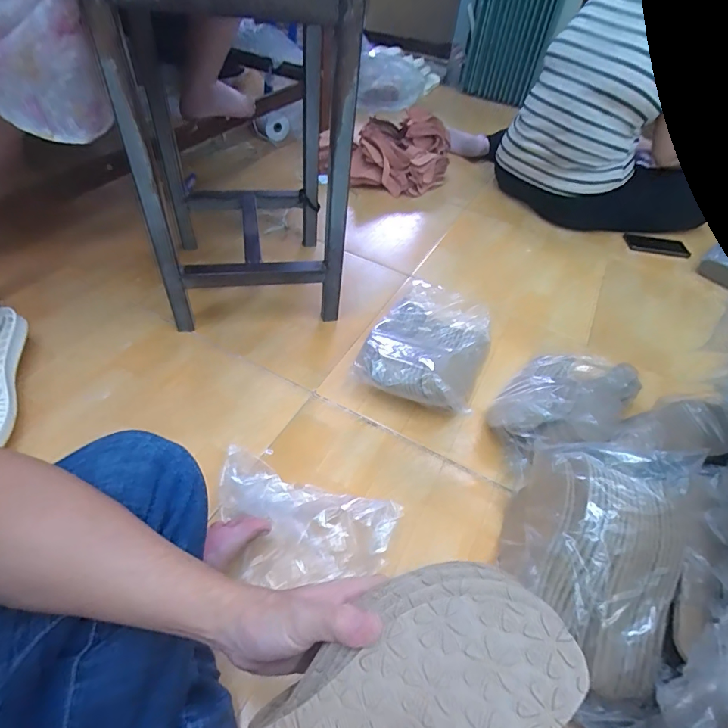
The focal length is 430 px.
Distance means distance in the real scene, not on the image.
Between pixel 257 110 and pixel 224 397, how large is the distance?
86.4cm

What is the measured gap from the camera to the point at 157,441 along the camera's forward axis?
386mm

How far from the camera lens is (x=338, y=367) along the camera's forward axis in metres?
0.752

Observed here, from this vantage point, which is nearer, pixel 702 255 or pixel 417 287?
pixel 417 287

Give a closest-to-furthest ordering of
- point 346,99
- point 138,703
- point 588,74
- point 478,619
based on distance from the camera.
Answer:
point 478,619, point 138,703, point 346,99, point 588,74

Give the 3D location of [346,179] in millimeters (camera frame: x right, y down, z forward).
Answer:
(-26, -274, 642)

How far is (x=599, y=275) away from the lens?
1.041m

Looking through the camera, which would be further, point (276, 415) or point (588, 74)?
point (588, 74)

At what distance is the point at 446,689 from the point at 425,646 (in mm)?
23

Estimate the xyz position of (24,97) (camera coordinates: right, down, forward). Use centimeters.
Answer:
(-40.8, -32.1, 51.9)

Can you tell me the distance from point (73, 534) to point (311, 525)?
0.903ft

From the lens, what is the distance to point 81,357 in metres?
0.733

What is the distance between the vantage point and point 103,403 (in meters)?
0.668

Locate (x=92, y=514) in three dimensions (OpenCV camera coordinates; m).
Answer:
(-0.182, 0.101, 0.289)

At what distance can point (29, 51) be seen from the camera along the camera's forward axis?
0.462 meters

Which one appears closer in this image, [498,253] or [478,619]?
[478,619]

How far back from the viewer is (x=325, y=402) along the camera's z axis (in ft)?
2.321

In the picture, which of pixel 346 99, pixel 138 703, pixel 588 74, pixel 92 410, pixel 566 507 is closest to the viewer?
pixel 138 703

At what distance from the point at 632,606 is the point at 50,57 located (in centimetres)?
83.1

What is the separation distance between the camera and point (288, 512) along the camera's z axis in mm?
549

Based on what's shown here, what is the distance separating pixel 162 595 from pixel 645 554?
449mm

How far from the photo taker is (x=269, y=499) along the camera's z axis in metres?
0.559

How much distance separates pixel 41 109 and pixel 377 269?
2.032 ft
